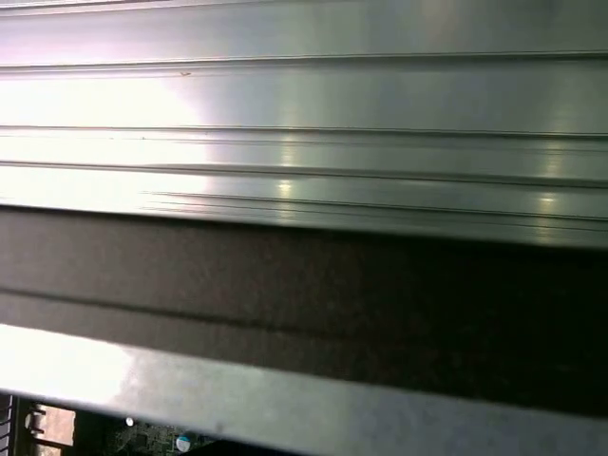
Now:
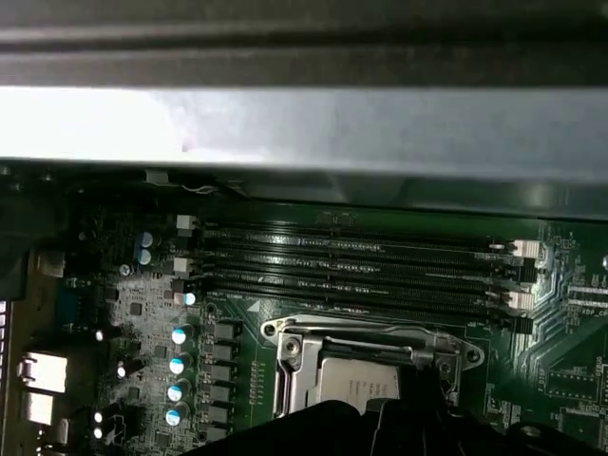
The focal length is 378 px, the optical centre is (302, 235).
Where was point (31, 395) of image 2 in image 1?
[39, 448]
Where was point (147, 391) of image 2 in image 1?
[155, 439]
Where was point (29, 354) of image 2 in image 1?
[38, 406]
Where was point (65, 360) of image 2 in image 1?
[73, 413]
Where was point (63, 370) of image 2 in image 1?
[71, 423]
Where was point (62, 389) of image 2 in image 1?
[70, 443]
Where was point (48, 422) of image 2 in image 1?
out of view
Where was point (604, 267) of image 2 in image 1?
out of view
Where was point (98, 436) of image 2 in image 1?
out of view
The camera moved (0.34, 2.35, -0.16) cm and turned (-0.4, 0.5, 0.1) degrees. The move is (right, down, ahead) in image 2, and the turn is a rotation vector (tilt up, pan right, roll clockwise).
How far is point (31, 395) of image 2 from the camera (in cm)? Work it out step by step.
Match in image 1: (39, 448)
Lens distortion: small
With the camera's turn undone = (39, 448) rotated by (0.4, -0.5, -0.1) degrees = (35, 446)
Shift in y = 446 - 395 = 51 px
Pixels from centre = 446 - 235 = 211 px
Depth = (focal length * move down - pixels from centre * move ahead) / shift = (378 * 2.35 - 211 * (-0.16)) / 51 = (888.3 - (-33.76)) / 51 = 922.06 / 51 = 18.1 cm
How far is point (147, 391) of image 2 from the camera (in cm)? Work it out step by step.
Match in image 1: (155, 439)
Lens distortion: small
With the camera's turn undone = (155, 439) rotated by (0.4, -0.5, -0.1) degrees = (152, 437)
Shift in y = 437 - 391 = 46 px
Pixels from centre = 437 - 235 = 202 px
Depth = (focal length * move down - pixels from centre * move ahead) / shift = (378 * 2.35 - 202 * (-0.16)) / 46 = (888.3 - (-32.32)) / 46 = 920.62 / 46 = 20.0 cm
